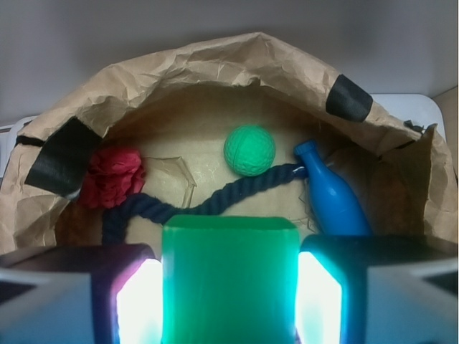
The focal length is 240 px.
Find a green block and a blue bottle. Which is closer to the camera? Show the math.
Green block: at (230, 279), depth: about 6.7 cm
Blue bottle: at (331, 200), depth: about 17.5 cm
Depths: 6.7 < 17.5
Closer to the camera: green block
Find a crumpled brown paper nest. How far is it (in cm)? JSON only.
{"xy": [215, 64], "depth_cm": 12.3}
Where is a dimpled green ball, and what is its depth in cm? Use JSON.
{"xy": [249, 149], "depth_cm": 17.6}
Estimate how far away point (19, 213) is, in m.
0.104
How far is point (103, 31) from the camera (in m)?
0.118
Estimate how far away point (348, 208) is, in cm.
17.2
